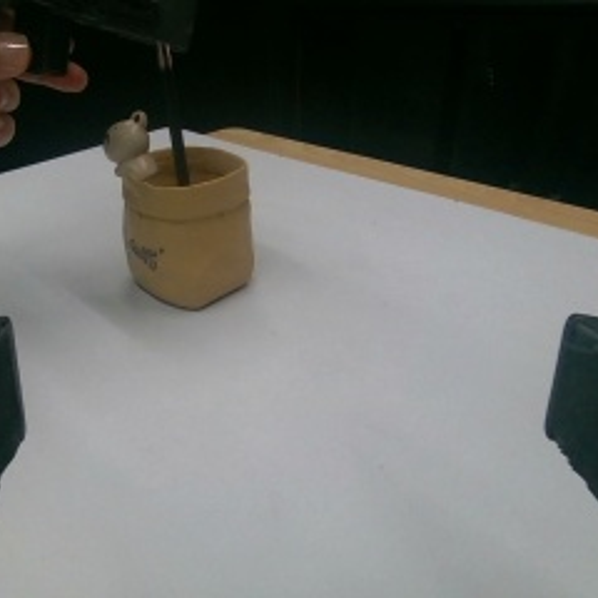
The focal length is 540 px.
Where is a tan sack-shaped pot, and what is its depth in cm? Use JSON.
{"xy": [193, 245], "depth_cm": 30.5}
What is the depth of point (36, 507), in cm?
21.1
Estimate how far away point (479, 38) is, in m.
1.388
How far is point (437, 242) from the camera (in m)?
0.382
